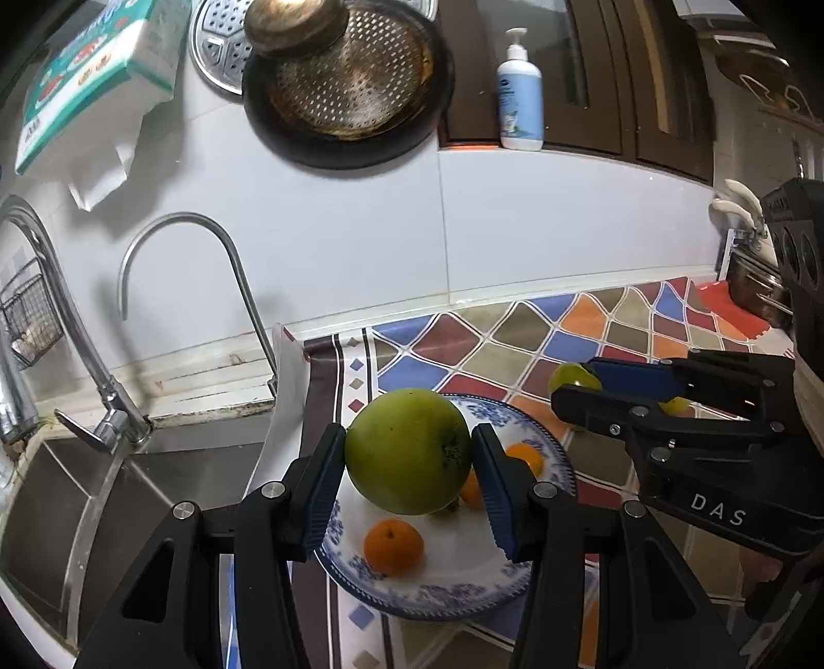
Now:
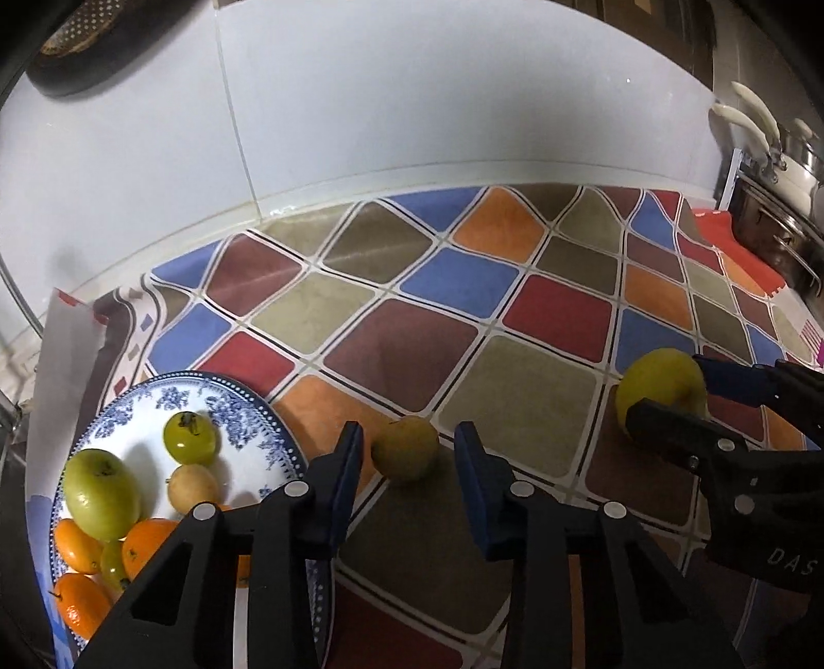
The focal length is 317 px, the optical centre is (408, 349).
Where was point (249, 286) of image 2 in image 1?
[444, 348]
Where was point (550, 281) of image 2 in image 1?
[615, 348]
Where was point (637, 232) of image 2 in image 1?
[659, 312]
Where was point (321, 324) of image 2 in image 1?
[510, 371]
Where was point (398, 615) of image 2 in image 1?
[593, 482]
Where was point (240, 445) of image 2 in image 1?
[502, 425]
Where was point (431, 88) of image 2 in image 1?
[552, 232]
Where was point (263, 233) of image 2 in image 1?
[460, 315]
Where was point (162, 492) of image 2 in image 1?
hidden
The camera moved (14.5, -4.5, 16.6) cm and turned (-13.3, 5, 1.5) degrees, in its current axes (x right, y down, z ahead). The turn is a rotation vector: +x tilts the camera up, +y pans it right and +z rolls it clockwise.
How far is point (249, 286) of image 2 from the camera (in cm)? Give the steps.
Same point in image 1: (444, 348)
Lens distortion: too large to triangulate
Estimated depth ≈ 23.4 cm
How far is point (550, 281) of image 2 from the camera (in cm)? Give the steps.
Same point in image 1: (615, 348)
Lens distortion: too large to triangulate
Estimated depth ≈ 21.6 cm
